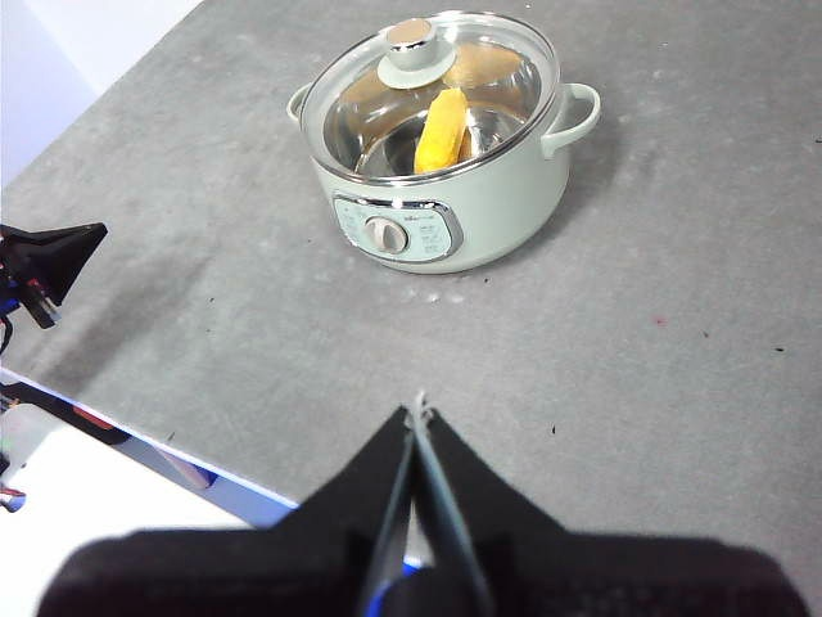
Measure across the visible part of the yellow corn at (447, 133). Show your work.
True size ≈ 3.7 cm
Edge pixels: (424, 127), (464, 138)
Size in the image = √((464 - 424)² + (138 - 127)²) = 41 px
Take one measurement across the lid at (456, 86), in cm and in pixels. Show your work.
True size ≈ 23.2 cm
Edge pixels: (309, 145), (551, 48)
Size in the image = √((551 - 309)² + (145 - 48)²) = 261 px
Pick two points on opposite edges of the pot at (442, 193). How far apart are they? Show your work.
True size ≈ 23.7 cm
Edge pixels: (326, 197), (571, 82)
Size in the image = √((571 - 326)² + (197 - 82)²) = 271 px
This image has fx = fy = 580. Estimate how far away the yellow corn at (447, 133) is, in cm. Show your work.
Distance = focal length × true size / size in the image = 580 × 3.7 / 41 = 52.3 cm
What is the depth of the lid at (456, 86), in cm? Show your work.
Distance = focal length × true size / size in the image = 580 × 23.2 / 261 = 51.6 cm
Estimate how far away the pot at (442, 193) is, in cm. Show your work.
Distance = focal length × true size / size in the image = 580 × 23.7 / 271 = 50.7 cm
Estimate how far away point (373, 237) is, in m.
0.51
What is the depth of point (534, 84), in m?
0.51
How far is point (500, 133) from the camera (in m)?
0.56
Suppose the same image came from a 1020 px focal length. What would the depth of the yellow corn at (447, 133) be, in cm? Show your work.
Distance = focal length × true size / size in the image = 1020 × 3.7 / 41 = 92.0 cm
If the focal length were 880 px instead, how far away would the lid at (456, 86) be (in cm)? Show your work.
Distance = focal length × true size / size in the image = 880 × 23.2 / 261 = 78.2 cm
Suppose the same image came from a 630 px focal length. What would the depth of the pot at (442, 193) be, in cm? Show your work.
Distance = focal length × true size / size in the image = 630 × 23.7 / 271 = 55.1 cm
